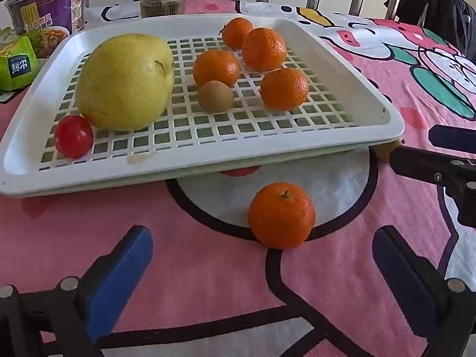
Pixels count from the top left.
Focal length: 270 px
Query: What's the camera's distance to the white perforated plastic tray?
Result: Approximately 0.138 m.
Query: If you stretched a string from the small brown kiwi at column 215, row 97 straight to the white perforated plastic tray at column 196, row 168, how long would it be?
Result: roughly 0.076 m
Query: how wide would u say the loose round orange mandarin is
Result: It's about 0.036 m across.
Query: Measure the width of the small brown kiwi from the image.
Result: Maybe 0.028 m.
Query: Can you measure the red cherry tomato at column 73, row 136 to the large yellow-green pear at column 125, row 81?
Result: It's about 0.052 m.
